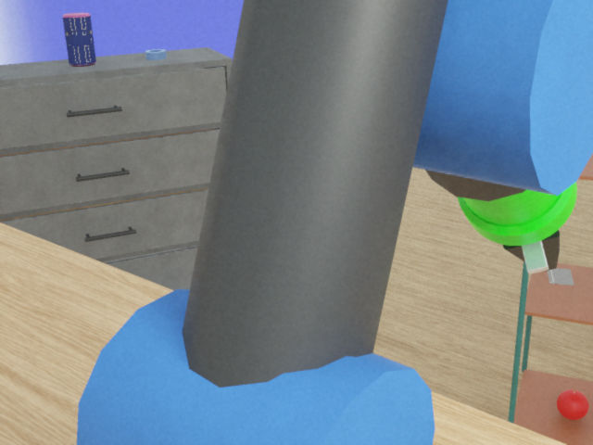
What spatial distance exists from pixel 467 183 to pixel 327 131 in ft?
0.43

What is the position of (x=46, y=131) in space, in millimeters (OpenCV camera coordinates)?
(-588, -215, 1728)

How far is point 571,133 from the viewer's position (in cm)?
31.1

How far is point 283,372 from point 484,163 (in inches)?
4.68

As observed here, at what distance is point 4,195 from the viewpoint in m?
1.74

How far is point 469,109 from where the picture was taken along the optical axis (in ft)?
0.94

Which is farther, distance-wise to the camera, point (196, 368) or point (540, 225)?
point (540, 225)

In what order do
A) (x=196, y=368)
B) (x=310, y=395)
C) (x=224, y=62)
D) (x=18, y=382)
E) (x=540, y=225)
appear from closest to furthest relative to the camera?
(x=310, y=395)
(x=196, y=368)
(x=540, y=225)
(x=18, y=382)
(x=224, y=62)

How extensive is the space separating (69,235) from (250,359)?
165.9 centimetres

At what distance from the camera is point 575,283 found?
5.593 ft

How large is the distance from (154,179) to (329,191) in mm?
1654

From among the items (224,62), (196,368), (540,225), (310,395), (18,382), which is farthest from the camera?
(224,62)

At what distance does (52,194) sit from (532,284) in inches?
45.80

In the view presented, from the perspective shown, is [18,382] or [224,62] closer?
[18,382]

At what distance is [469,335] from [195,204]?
2.870 feet

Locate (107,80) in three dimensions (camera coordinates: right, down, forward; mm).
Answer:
(-450, -338, 1742)

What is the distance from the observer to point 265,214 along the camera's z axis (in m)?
0.26

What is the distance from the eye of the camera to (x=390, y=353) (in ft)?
6.71

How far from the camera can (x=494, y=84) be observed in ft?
0.90

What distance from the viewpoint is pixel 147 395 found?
0.932ft

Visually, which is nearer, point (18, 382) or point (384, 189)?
point (384, 189)

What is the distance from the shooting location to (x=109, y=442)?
0.954 feet

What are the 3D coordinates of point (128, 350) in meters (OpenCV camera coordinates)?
(-0.069, 0.052, 0.300)
